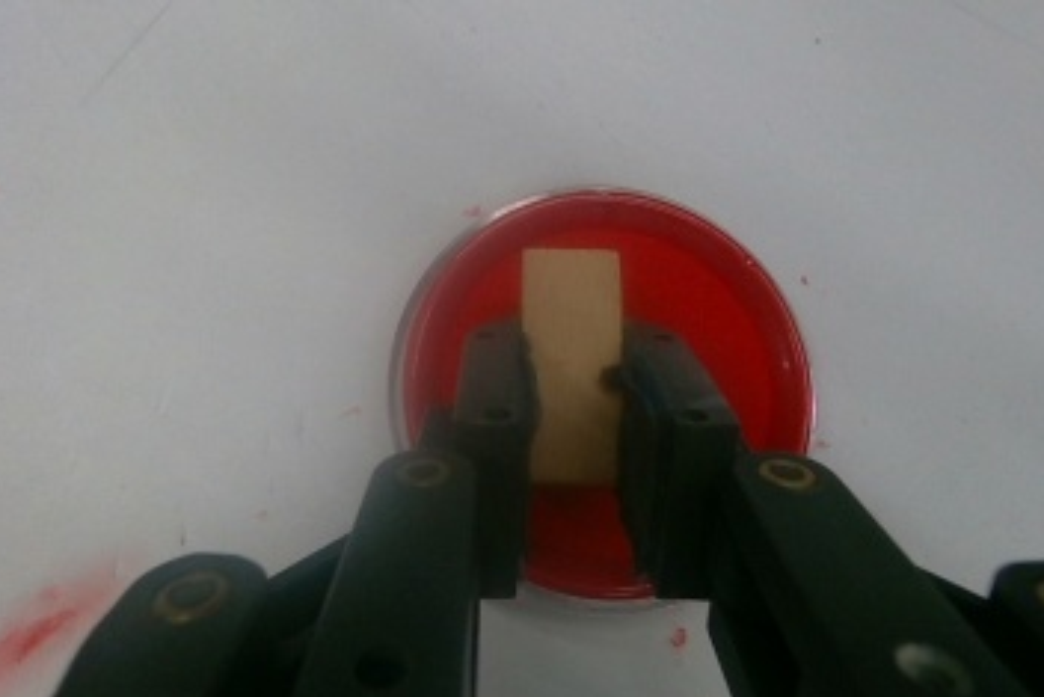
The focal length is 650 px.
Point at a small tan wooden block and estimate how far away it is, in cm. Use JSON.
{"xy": [570, 277], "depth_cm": 9.7}
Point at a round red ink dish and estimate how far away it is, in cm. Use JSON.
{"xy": [698, 286], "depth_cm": 12.7}
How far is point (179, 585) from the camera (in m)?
0.060
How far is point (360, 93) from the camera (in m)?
0.143
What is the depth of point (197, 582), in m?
0.061
